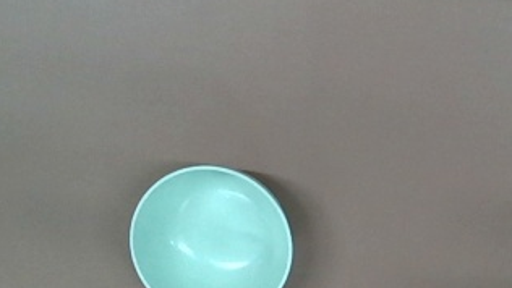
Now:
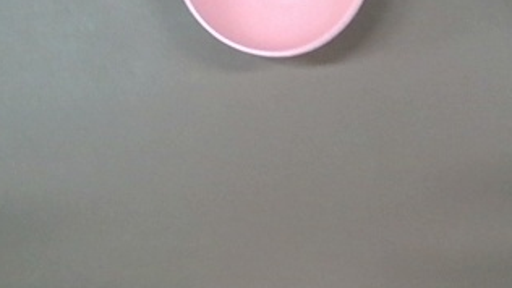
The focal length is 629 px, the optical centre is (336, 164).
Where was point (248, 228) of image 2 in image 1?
[180, 112]
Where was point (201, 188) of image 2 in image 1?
[145, 65]
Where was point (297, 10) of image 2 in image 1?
out of view
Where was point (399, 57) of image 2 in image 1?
out of view
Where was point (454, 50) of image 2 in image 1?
out of view
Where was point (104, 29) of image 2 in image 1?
out of view
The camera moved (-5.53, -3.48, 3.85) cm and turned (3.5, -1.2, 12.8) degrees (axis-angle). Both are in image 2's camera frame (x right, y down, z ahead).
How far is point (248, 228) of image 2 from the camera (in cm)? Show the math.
Match in image 1: (180, 112)
Lens distortion: small
With the camera's turn undone = (180, 112) rotated by (-3.5, 1.2, -12.8) degrees = (191, 185)
Disparity in x = 191 − 248 = -57 px
Pixels from centre = 191 − 336 = -145 px
Depth = (focal length × move right − pixels from centre × move ahead) ÷ disparity = (629 × (-5.53) − (-145) × 3.85) ÷ (-57) = (-3478.37 − (-558.25)) ÷ (-57) = -2920.12 ÷ (-57) = 51.2 cm
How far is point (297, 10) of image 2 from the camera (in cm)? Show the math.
Match in image 1: out of view, so can't triangulate
Depth ≈ 46.6 cm
